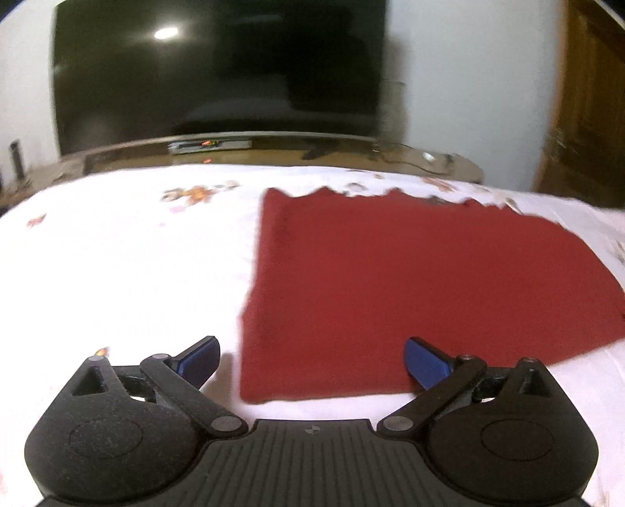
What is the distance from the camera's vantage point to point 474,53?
2.699 ft

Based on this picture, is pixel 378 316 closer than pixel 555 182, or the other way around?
pixel 378 316

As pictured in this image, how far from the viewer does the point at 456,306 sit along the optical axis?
0.626 feet

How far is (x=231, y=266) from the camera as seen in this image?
219 millimetres

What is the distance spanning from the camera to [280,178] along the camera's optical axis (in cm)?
38.9

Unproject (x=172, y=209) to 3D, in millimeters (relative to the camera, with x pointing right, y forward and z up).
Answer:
(-154, 293, 67)

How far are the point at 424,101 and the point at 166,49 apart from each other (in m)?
0.962

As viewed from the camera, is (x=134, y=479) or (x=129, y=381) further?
(x=129, y=381)

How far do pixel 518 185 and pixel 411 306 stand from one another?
1.474m

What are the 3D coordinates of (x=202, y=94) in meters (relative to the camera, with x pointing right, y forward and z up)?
(-0.333, 0.721, 0.529)

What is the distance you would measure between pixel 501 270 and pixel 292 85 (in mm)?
769

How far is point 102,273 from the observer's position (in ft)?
0.637

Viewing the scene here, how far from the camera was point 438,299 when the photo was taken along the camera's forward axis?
19.6 cm

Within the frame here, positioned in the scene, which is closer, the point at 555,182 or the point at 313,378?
the point at 313,378

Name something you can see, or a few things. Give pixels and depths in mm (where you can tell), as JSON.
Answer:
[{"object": "wooden door", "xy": [590, 101]}, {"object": "low wooden cabinet", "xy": [273, 150], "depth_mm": 853}, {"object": "large dark television", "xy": [218, 74], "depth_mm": 690}, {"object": "dark red garment", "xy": [410, 288], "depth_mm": 204}]

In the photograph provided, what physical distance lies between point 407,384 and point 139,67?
103.2 cm

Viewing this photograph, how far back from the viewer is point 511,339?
0.164 metres

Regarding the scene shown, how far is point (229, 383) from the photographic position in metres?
0.136
